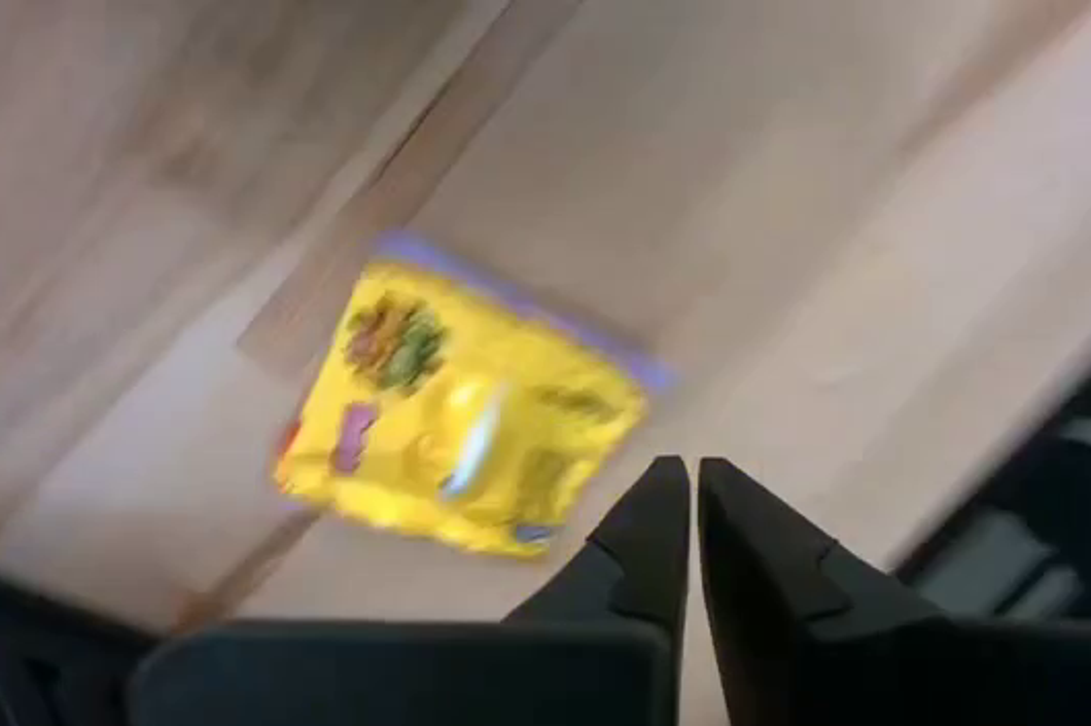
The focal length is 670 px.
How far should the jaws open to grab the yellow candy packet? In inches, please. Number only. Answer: 2.8
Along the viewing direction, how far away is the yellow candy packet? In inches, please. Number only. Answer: 6.5
